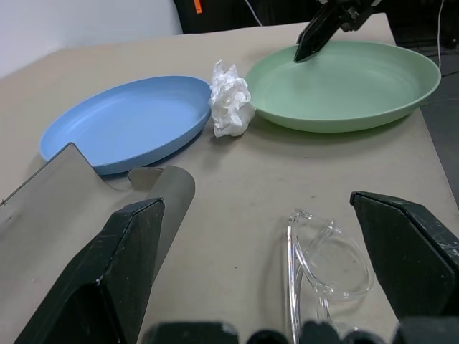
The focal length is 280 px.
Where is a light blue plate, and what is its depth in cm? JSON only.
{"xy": [128, 127], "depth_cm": 33.2}
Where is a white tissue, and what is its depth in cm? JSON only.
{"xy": [233, 111], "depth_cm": 27.8}
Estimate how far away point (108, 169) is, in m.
0.247
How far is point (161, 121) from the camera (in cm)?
32.8
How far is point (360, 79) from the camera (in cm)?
33.0
